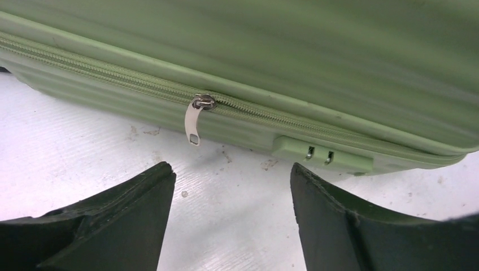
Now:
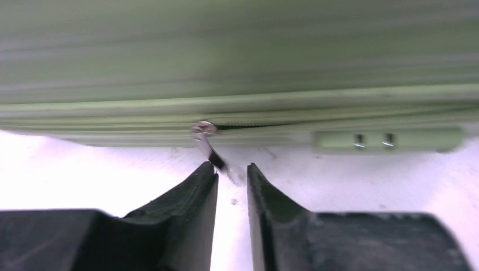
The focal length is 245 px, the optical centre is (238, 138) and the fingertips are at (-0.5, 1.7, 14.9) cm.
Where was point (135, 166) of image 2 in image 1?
[84, 139]
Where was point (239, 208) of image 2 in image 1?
[188, 200]
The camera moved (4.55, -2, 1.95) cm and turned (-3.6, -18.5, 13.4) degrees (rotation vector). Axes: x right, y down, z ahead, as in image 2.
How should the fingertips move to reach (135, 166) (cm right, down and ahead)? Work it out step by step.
Same point in image 1: (84, 139)
Lens distortion: small
With the camera's turn undone = (84, 139) rotated by (3.6, 18.5, -13.4) degrees = (180, 147)
Disparity in x = 180 - 135 = 45 px
Pixels from centre = 180 - 238 = -58 px
Depth = (focal length · move right - pixels from centre · move ahead) / disparity = (245 · 4.55 - (-58) · 1.95) / 45 = (1114.75 - (-113.1)) / 45 = 1227.85 / 45 = 27.3 cm
Right of the camera = (x - centre x) · depth / focal length = (135 - 238) · 27.3 / 245 = -11.5 cm
Down from the camera = (y - centre y) · depth / focal length = (166 - 138) · 27.3 / 245 = 3.1 cm
From the fingertips = (right, down, depth) - fingertips = (-11.5, 3.1, 27.3) - (-0.5, 1.7, 14.9) = (-11.0, 1.4, 12.4) cm
Between the fingers? no
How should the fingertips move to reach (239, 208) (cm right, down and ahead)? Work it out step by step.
Same point in image 1: (188, 200)
Lens distortion: small
With the camera's turn undone = (188, 200) rotated by (3.6, 18.5, -13.4) degrees = (281, 184)
Disparity in x = 281 - 239 = 42 px
Pixels from centre = 281 - 238 = 43 px
Depth = (focal length · move right - pixels from centre · move ahead) / disparity = (245 · 4.55 - 43 · 1.95) / 42 = (1114.75 - 83.85) / 42 = 1030.9 / 42 = 24.5 cm
Right of the camera = (x - centre x) · depth / focal length = (239 - 238) · 24.5 / 245 = 0.1 cm
Down from the camera = (y - centre y) · depth / focal length = (208 - 138) · 24.5 / 245 = 7.0 cm
From the fingertips = (right, down, depth) - fingertips = (0.1, 7.0, 24.5) - (-0.5, 1.7, 14.9) = (0.6, 5.3, 9.6) cm
Between the fingers? no
